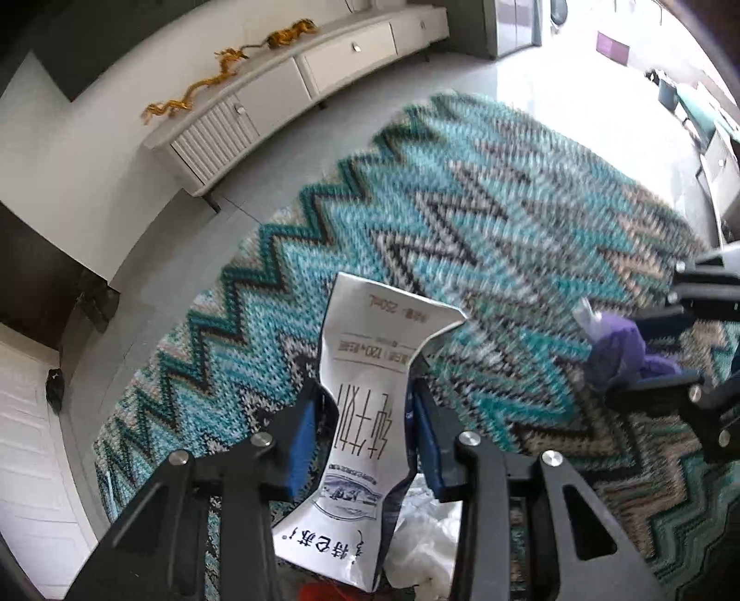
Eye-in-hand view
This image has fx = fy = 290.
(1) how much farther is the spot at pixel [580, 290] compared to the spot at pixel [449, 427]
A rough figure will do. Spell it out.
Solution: five centimetres
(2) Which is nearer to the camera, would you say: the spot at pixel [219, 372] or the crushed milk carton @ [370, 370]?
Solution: the crushed milk carton @ [370, 370]
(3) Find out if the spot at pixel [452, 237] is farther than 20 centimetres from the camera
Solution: no
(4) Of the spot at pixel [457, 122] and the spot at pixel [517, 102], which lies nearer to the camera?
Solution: the spot at pixel [457, 122]
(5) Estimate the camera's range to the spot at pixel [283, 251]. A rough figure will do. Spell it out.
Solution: nineteen centimetres
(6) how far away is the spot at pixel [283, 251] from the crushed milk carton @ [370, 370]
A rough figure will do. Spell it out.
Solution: twelve centimetres
